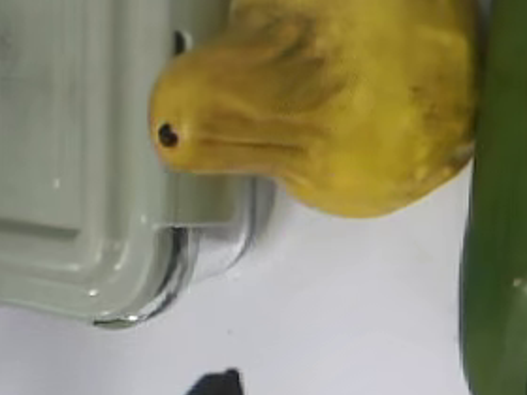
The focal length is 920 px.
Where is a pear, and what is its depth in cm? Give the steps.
Pixel: (334, 68)
Edge pixels: (225, 26), (476, 98)
Size in the image = sqrt((476 - 225)^2 + (98 - 26)^2) = 261 px
Real size ≈ 6.0 cm
Distance = focal length * real size / size in the image = 920 * 6.0 / 261 = 21.1 cm
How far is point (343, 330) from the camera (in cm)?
28.1
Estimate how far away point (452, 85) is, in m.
0.215
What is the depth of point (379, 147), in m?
0.212
